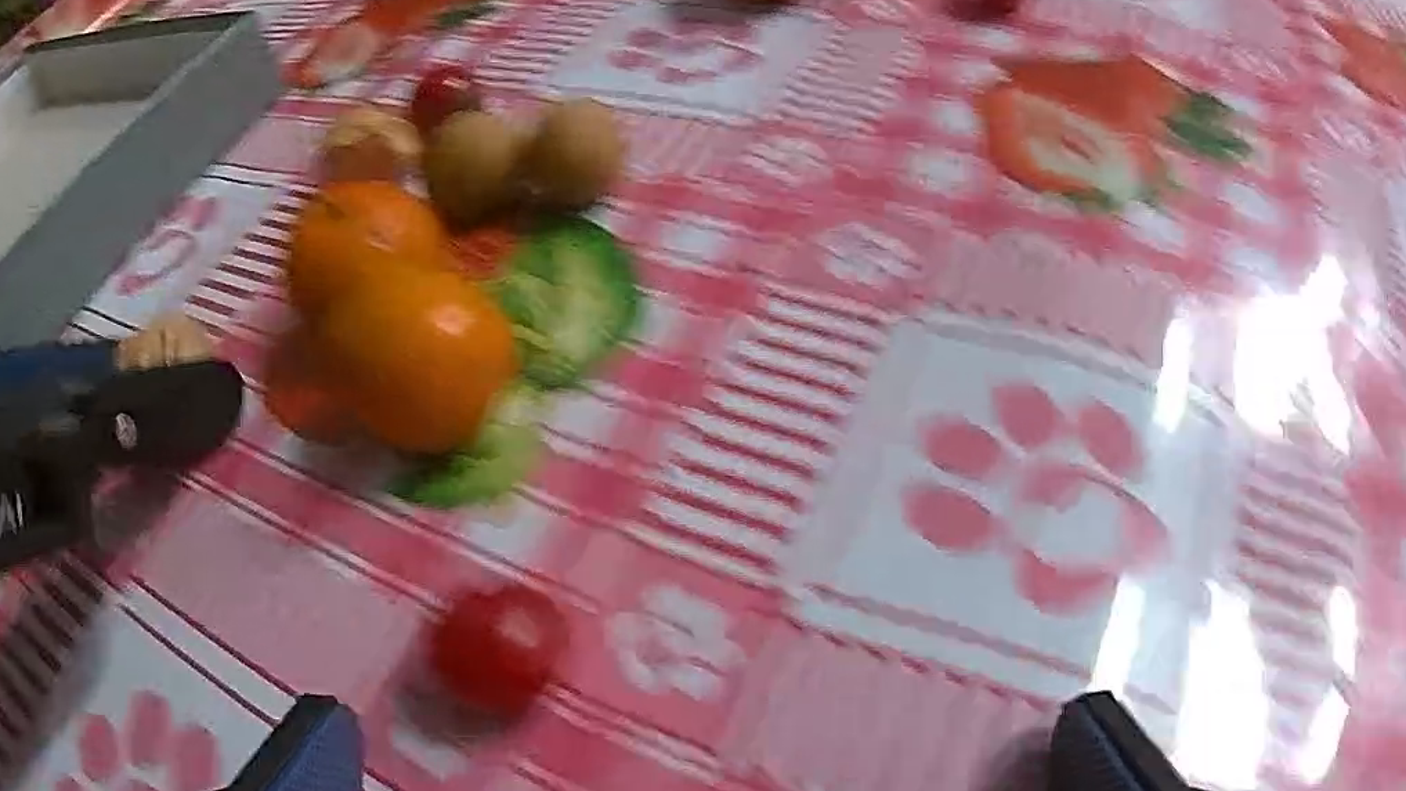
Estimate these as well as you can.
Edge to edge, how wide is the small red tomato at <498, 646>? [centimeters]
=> Approximately 1.9 centimeters.
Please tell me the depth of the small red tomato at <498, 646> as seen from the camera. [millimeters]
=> It's 118 millimeters away.
